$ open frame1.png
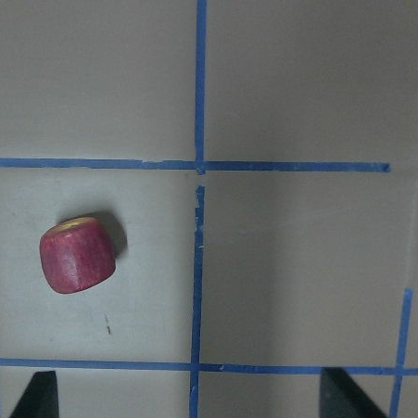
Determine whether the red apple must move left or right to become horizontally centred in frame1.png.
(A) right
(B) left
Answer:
(A)
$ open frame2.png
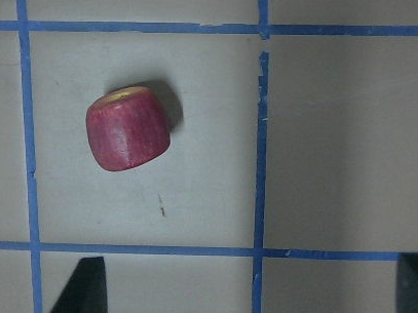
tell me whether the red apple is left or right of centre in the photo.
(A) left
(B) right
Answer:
(A)
